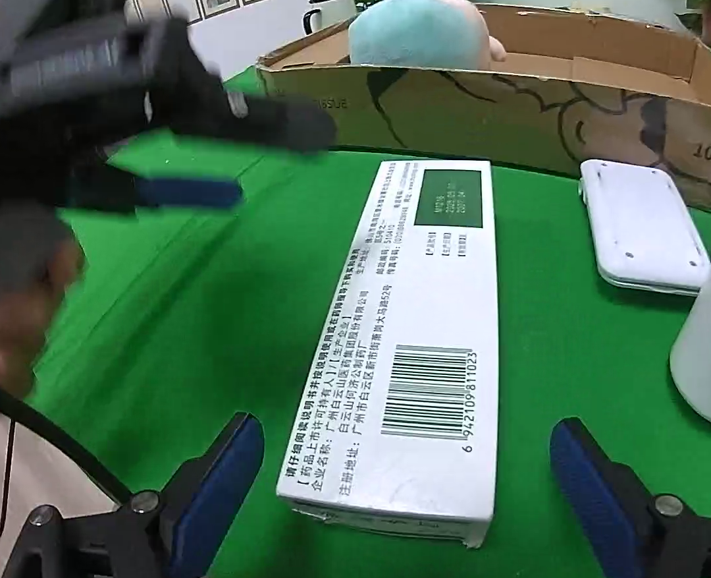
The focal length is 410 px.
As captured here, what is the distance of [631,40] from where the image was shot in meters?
0.389

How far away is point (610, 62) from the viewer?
43.1 cm

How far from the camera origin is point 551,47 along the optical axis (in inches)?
18.39

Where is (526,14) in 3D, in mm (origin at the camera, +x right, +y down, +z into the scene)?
(229, -398, 452)

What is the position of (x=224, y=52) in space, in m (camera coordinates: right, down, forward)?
(-0.692, -1.181, 1.740)

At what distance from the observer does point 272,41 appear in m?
1.582

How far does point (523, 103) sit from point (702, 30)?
1126mm

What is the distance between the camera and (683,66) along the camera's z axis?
1.167 ft

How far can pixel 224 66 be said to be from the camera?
1.809m

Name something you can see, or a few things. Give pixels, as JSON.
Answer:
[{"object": "long white medicine box", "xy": [415, 325]}]

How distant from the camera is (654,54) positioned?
37.8cm

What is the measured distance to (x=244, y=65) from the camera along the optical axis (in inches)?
68.72
